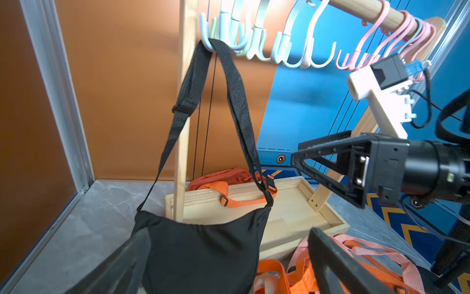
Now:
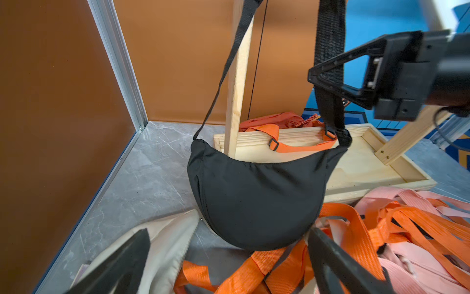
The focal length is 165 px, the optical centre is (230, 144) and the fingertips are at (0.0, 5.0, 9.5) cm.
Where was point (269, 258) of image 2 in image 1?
out of view
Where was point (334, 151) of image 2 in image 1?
[262, 210]
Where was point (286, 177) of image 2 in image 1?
[227, 237]
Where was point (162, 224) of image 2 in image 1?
out of view
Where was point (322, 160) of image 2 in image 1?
[253, 220]
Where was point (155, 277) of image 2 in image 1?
out of view
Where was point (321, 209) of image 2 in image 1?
[257, 267]
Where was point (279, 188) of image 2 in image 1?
[223, 248]
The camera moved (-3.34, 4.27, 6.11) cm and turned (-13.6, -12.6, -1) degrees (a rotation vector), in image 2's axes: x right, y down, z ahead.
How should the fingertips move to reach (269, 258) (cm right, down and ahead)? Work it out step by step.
Match in image 1: out of view, so can't triangulate
Depth by eye ≈ 30.4 cm
Right of the camera ≈ 7.3 cm
Down from the camera ≈ 19.8 cm
From the fingertips = (right, down, depth) - fingertips = (7.3, 19.8, 30.4) - (0.0, 5.0, 9.5) = (7.3, 14.8, 20.9) cm
If I closed now, would that point be between the fingertips? no
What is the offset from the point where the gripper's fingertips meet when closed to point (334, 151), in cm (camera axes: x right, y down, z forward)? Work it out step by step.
Match in image 1: (262, 210)
Lens distortion: small
Without the rotation = (262, 210) rotated by (13.6, 12.6, 1) degrees = (298, 171)
Parallax in x = 298 - 334 = -36 px
Pixels from centre = 298 - 230 = 68 px
Depth = (focal length · move right - pixels from centre · move ahead) / parallax = (165 · (-3.34) - 68 · 6.11) / (-36) = (-551.1 - 415.48) / (-36) = -966.58 / (-36) = 26.8 cm
Right of the camera = (x - centre x) · depth / focal length = (334 - 230) · 26.8 / 165 = 16.9 cm
Down from the camera = (y - centre y) · depth / focal length = (151 - 144) · 26.8 / 165 = 1.1 cm
From the fingertips = (right, down, depth) - fingertips = (16.9, 1.1, 26.8) - (0.0, 5.0, 9.5) = (16.9, -3.9, 17.3) cm
If I closed now, would that point be between the fingertips? no
